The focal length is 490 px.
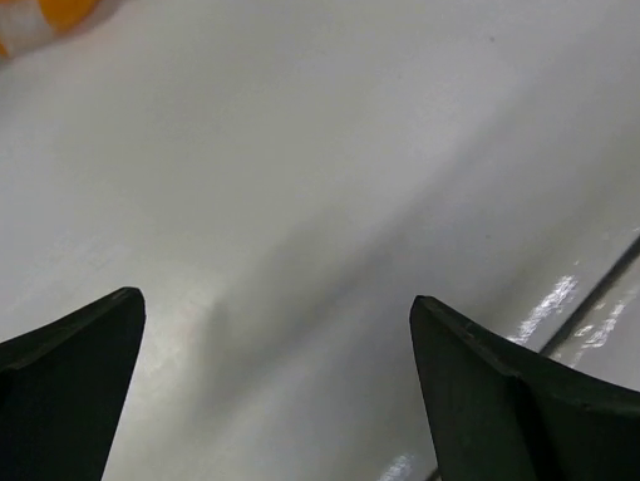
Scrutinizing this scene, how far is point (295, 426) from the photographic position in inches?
9.67

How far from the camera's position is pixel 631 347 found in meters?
0.267

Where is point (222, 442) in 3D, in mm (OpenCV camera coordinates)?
(-48, 101, 241)

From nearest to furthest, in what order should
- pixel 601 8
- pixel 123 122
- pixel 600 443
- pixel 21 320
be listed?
pixel 600 443 < pixel 21 320 < pixel 123 122 < pixel 601 8

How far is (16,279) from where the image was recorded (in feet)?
0.795

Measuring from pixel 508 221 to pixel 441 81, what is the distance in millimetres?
88

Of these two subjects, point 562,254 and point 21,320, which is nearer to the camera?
point 21,320

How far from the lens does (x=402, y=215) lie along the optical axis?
0.269m

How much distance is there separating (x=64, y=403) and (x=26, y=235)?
182 millimetres

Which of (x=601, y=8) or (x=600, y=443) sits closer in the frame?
(x=600, y=443)

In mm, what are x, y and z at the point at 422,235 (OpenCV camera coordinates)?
(55, -3, 268)

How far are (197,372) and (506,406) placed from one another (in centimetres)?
19.1

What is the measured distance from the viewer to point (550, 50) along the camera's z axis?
0.294 m

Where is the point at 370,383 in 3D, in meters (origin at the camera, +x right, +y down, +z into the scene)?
(0.026, 0.073, 0.253)

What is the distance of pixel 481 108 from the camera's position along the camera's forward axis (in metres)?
0.284

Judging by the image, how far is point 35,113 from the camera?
0.842 feet

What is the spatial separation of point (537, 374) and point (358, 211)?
0.186 m

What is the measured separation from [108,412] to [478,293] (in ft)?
0.659

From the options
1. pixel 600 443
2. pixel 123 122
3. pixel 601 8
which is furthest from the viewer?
pixel 601 8

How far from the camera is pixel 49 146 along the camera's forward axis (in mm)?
255

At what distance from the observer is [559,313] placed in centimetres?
26.9

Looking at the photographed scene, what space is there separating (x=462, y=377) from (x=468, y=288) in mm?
170

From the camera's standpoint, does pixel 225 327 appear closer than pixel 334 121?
Yes
